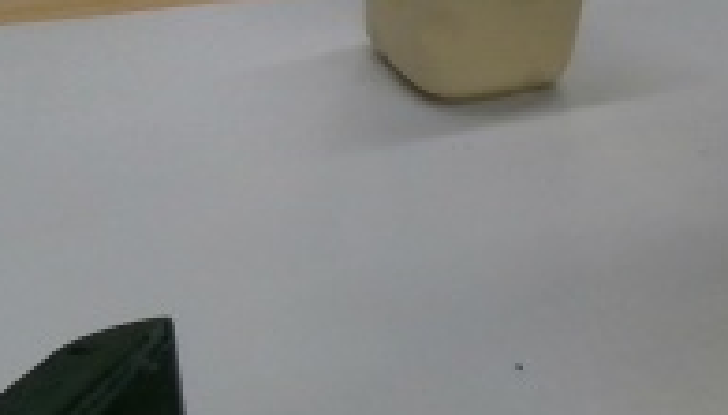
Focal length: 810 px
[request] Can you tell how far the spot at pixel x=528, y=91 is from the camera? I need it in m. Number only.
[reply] 0.385
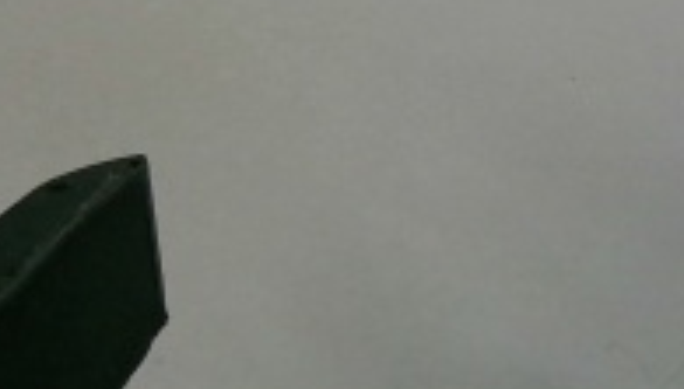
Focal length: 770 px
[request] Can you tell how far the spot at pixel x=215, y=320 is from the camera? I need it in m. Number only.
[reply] 0.162
